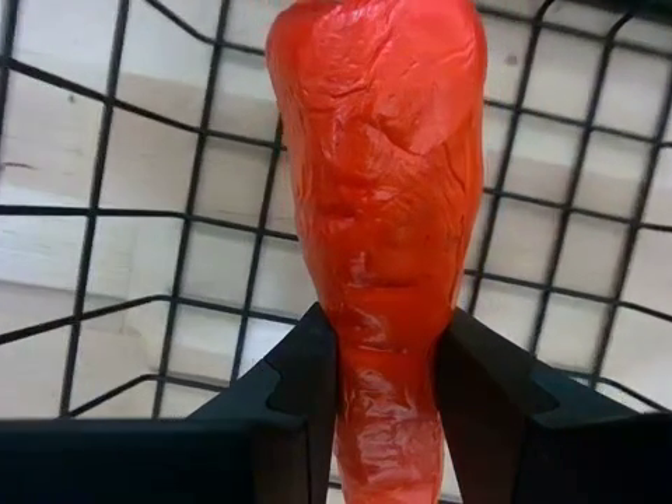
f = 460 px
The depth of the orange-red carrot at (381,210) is 3.2 inches.
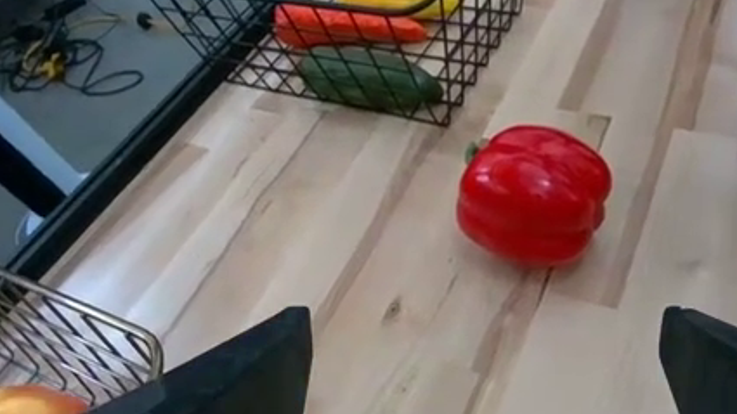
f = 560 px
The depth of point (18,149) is 68.9 inches.
